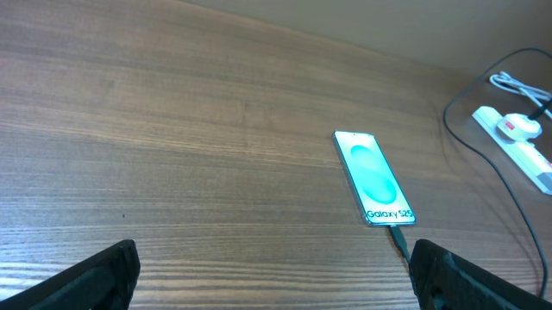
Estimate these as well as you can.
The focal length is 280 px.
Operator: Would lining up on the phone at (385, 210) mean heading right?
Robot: yes
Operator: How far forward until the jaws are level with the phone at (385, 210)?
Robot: 19.4 centimetres
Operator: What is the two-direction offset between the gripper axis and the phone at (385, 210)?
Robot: right: 12.8 centimetres, down: 12.9 centimetres
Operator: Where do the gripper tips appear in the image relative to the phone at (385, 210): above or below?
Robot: below
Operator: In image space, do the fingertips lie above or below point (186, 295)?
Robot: above
